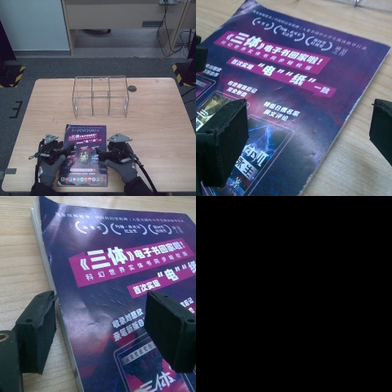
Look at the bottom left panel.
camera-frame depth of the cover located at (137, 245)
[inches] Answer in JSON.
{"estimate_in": 6.1}
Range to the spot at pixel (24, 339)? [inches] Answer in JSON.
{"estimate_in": 2.5}
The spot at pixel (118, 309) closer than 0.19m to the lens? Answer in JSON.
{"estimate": true}
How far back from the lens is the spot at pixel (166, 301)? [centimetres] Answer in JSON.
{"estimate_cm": 8.3}
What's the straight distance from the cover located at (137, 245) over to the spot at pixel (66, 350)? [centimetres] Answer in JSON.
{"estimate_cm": 10.3}
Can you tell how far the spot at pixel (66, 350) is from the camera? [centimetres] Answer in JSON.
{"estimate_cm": 10.7}
